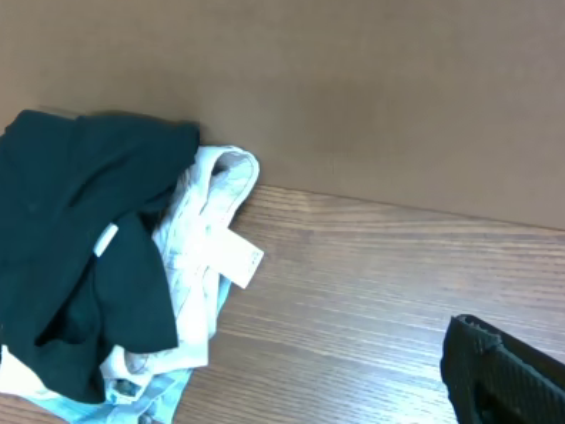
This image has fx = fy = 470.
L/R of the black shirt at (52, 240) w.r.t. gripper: Left.
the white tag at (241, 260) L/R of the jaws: Right.
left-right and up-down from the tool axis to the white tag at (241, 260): 1.6 centimetres right, then 18.7 centimetres down.
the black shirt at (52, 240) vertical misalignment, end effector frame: 14.1 centimetres down.
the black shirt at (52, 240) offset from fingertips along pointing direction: 23.3 centimetres.
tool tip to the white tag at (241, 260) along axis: 26.9 centimetres.
